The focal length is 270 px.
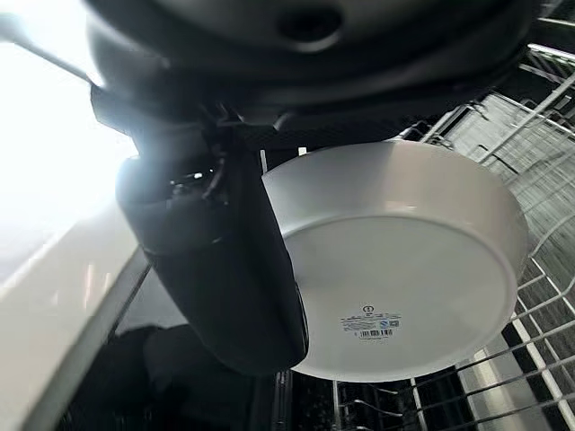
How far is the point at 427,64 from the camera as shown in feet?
0.142

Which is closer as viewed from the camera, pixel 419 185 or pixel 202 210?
pixel 202 210

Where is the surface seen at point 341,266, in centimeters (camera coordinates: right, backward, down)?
(2.3, -11.0, 1.6)

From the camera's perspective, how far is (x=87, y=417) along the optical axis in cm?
13.9

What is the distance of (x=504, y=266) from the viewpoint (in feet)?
0.339

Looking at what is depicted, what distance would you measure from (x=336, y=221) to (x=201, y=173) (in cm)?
5.4

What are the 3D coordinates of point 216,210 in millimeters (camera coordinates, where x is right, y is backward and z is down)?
(-13, -50, -3)

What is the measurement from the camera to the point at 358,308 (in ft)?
0.426

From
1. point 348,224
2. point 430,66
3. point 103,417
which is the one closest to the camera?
point 430,66

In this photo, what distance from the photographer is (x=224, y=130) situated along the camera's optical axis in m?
0.050

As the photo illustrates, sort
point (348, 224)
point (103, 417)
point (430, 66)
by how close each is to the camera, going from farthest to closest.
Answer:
point (103, 417) → point (348, 224) → point (430, 66)

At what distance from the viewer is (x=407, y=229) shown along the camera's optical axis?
0.303 feet

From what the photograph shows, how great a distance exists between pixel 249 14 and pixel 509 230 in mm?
115

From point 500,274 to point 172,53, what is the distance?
0.422 ft

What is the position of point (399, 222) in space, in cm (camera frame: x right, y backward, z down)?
(3.8, -9.0, -0.1)

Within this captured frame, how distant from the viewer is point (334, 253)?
0.104m

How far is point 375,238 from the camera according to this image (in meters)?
0.096

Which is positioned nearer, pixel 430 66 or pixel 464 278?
pixel 430 66

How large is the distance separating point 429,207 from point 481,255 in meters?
0.030

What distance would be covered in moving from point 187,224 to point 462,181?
0.095m

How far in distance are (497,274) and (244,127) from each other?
4.42 inches

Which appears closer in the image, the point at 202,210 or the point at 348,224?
the point at 202,210

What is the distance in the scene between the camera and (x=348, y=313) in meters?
0.132
